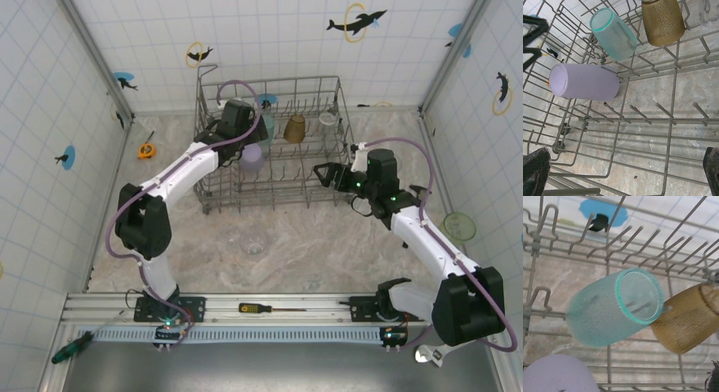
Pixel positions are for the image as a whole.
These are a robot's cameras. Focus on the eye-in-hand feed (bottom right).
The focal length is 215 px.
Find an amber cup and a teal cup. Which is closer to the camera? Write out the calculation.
Amber cup: pixel (690, 318), depth ≈ 24.6 cm
Teal cup: pixel (614, 307), depth ≈ 18.7 cm
Depths: 18.7 < 24.6
Closer to the camera: teal cup
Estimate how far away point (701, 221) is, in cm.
40.0
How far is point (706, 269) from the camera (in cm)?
41.0
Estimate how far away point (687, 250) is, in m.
0.45
